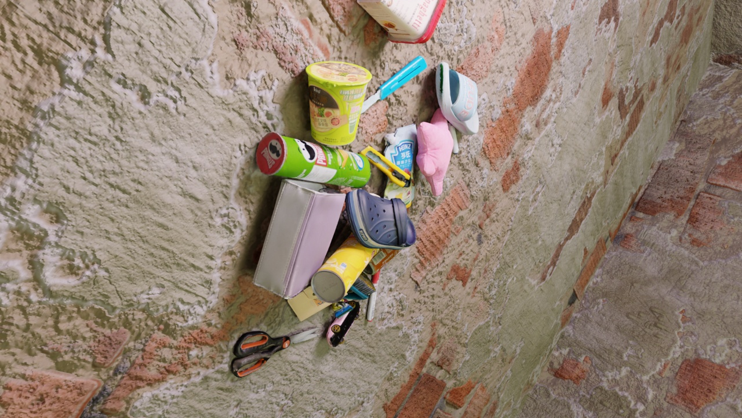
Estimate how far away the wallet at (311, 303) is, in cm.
110.4
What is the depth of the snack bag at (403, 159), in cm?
118.4
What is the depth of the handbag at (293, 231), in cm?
97.7
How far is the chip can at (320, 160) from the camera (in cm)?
96.5
